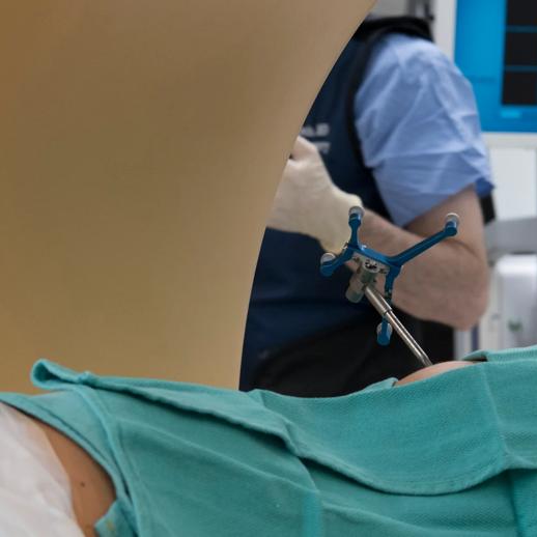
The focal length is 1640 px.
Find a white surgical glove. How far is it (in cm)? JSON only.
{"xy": [312, 200], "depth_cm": 193.4}
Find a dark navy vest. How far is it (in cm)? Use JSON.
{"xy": [299, 254], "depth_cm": 203.6}
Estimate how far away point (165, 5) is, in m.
1.53
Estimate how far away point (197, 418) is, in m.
1.38
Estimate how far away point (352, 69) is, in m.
2.05
